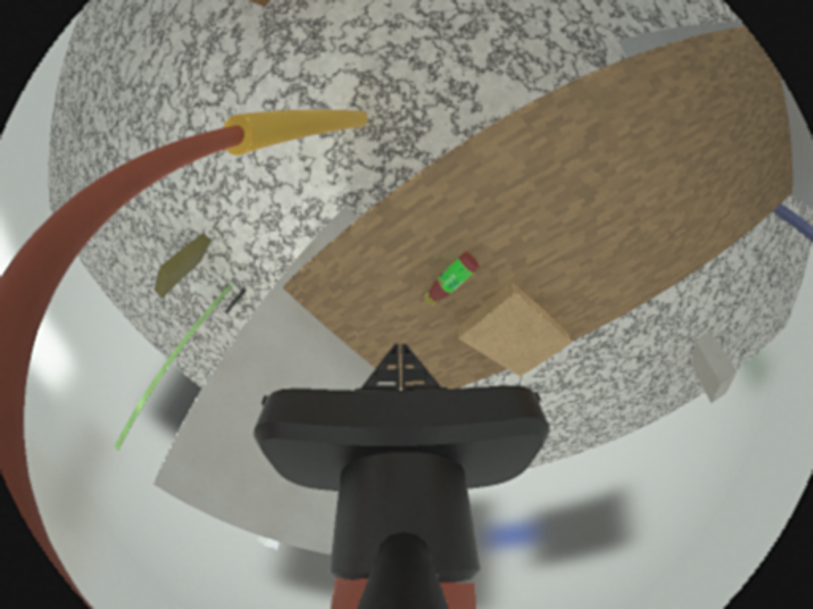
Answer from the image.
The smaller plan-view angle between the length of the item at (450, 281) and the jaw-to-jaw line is 54 deg.
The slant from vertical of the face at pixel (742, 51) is 90 deg.
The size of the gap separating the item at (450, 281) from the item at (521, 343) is 91 millimetres.
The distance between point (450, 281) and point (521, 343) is 253 millimetres.
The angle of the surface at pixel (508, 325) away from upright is 90 deg.
